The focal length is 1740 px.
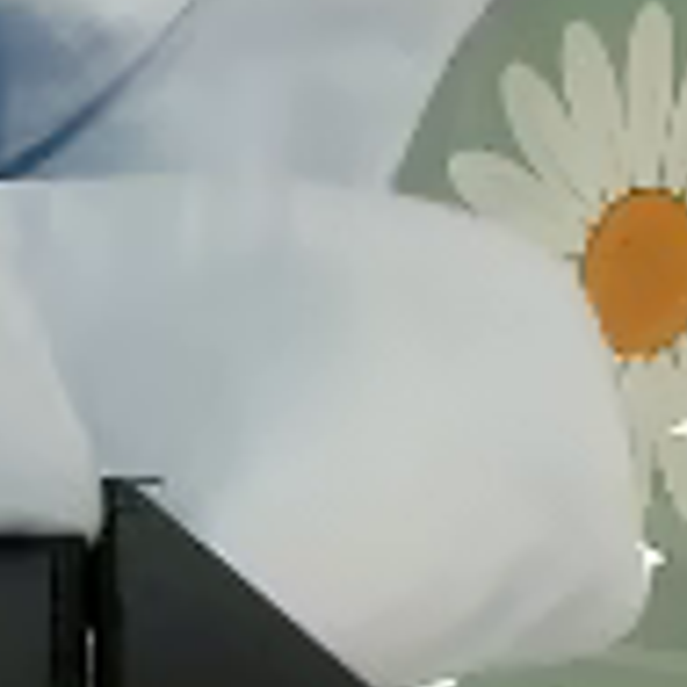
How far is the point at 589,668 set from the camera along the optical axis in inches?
16.22

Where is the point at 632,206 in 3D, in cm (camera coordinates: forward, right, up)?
(39.8, 6.4, 3.1)

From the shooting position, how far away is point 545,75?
380mm

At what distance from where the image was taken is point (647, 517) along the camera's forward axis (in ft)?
1.36

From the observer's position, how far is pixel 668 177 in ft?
1.32

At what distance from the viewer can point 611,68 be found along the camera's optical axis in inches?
15.32

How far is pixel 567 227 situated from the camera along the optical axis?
0.39 m

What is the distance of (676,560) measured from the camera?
1.385ft

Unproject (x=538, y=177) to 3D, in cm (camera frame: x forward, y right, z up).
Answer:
(38.3, 4.2, 3.6)

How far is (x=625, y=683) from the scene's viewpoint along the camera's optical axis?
419mm

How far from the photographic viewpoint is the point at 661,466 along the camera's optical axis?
1.362 ft

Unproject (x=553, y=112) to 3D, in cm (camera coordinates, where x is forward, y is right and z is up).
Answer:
(38.2, 4.5, 5.0)
